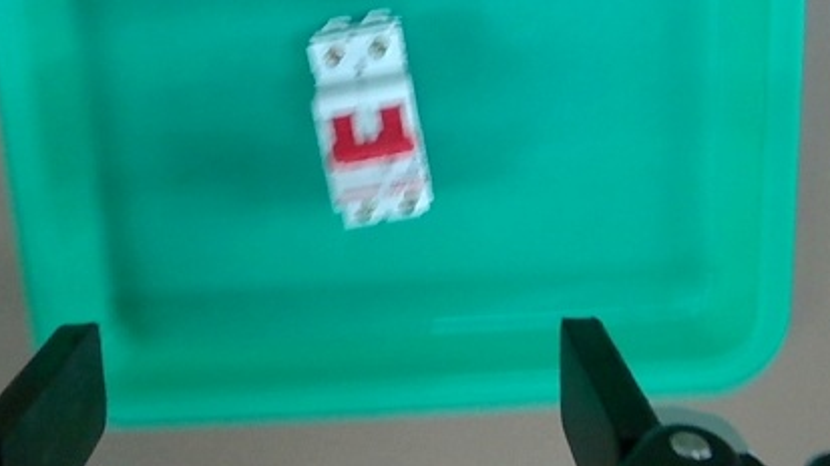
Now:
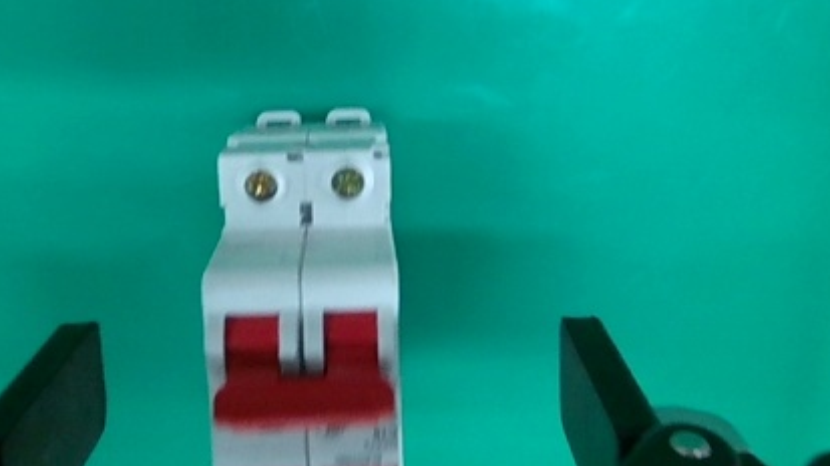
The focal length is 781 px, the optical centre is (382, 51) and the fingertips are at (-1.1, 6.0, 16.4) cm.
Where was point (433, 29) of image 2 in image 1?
out of view
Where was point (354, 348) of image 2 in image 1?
[393, 124]
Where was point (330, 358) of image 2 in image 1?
[381, 130]
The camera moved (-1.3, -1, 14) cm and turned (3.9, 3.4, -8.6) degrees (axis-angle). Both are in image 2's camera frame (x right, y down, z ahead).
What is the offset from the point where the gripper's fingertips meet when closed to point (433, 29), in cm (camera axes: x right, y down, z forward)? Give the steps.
In image 1: out of view, so can't triangulate
Estimated depth ≈ 20.1 cm
Right of the camera = (x − centre x) × depth / focal length = (433 − 382) × 20.1 / 781 = 1.3 cm
Down from the camera = (y − centre y) × depth / focal length = (29 − 51) × 20.1 / 781 = -0.6 cm
Offset = (right, down, depth) − fingertips = (1.3, -0.6, 20.1) − (-1.1, 6.0, 16.4) = (2.4, -6.6, 3.7) cm
Between the fingers? no
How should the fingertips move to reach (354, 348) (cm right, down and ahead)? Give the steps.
In image 1: (393, 124)
Lens distortion: small
Corrected for the turn = (393, 124) rotated by (-3.9, -3.4, 8.6) degrees = (332, 175)
Parallax in y = 175 − 348 = -173 px
Pixels from centre = 175 − 51 = 124 px
Depth = (focal length × move down − pixels from centre × move ahead) / parallax = (781 × (-1) − 124 × 14) / (-173) = (-781 − 1736) / (-173) = -2517 / (-173) = 14.5 cm
Right of the camera = (x − centre x) × depth / focal length = (354 − 382) × 14.5 / 781 = -0.5 cm
Down from the camera = (y − centre y) × depth / focal length = (348 − 51) × 14.5 / 781 = 5.5 cm
Offset = (right, down, depth) − fingertips = (-0.5, 5.5, 14.5) − (-1.1, 6.0, 16.4) = (0.6, -0.5, -1.9) cm
Between the fingers? yes
